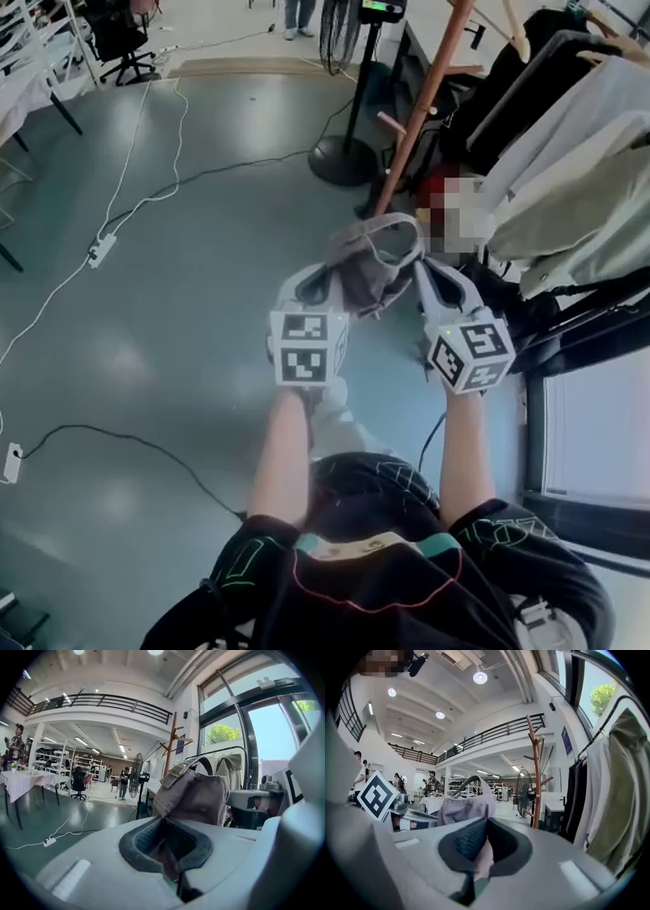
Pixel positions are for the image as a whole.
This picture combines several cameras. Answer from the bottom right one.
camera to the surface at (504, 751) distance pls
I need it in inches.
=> I'd estimate 99.0 in.
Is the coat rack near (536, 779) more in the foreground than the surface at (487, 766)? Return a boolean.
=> True
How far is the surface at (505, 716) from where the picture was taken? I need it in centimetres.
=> The camera is 283.3 cm from the surface at (505, 716).
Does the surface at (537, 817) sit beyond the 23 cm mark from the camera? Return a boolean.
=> True
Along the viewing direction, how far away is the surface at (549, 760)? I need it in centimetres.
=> Somewhere near 262.9 cm.
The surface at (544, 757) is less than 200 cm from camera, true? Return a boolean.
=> False
